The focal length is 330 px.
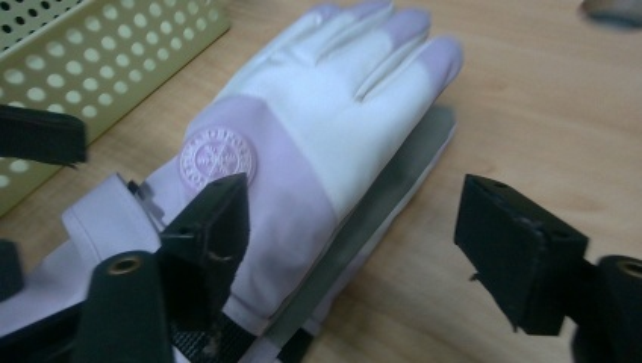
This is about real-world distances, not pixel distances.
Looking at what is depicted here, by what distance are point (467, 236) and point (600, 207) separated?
0.381ft

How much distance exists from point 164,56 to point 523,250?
0.983ft

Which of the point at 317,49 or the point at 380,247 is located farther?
the point at 380,247

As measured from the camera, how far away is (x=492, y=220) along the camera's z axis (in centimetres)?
8.0

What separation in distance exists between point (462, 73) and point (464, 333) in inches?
6.63

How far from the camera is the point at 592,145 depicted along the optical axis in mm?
178

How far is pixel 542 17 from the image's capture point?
0.24 meters

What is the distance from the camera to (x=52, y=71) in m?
0.22

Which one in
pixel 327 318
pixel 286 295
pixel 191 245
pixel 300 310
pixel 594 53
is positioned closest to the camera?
pixel 191 245

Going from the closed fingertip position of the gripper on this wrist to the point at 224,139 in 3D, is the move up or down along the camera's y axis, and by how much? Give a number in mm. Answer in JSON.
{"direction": "up", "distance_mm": 23}

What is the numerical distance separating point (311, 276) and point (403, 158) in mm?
80

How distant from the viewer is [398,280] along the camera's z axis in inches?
6.36

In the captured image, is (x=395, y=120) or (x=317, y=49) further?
(x=317, y=49)

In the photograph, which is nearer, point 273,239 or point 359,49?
point 273,239

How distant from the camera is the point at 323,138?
0.419 feet

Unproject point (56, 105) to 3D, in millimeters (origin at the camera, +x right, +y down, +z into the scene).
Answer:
(-188, -54, 233)

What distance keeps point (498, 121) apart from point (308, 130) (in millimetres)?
133

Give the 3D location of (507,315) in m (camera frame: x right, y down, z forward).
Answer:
(0.043, 0.031, 0.075)

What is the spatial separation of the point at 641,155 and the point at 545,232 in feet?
0.53

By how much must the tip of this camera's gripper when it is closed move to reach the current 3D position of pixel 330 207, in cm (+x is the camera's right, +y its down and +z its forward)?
(-0.5, 0.3, 0.3)

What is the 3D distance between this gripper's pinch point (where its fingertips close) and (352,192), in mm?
7

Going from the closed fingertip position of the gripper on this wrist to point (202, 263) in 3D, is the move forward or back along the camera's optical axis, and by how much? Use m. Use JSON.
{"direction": "back", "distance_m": 0.044}

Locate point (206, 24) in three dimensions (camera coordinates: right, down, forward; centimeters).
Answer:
(-10.3, -14.2, 29.8)

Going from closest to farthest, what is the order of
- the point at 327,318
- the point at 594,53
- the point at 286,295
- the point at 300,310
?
the point at 286,295 < the point at 300,310 < the point at 327,318 < the point at 594,53

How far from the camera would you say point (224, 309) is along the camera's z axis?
92 millimetres

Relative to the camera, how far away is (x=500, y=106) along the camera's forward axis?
0.673ft

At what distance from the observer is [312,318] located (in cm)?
13.9
